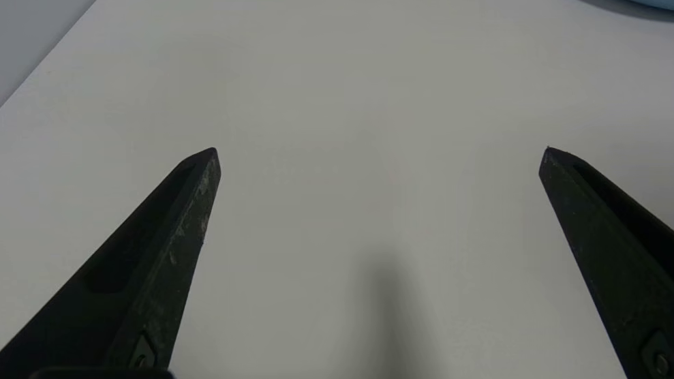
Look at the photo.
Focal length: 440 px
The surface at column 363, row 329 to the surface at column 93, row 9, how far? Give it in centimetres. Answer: My estimate is 40.4 centimetres.
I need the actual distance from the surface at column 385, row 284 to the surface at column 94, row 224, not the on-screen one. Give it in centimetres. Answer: Looks like 15.4 centimetres.
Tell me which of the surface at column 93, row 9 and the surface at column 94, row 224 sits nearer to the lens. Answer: The surface at column 94, row 224.
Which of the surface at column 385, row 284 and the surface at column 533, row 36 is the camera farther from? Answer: The surface at column 533, row 36, it's more distant.
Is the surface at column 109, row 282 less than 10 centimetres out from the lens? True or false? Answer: True
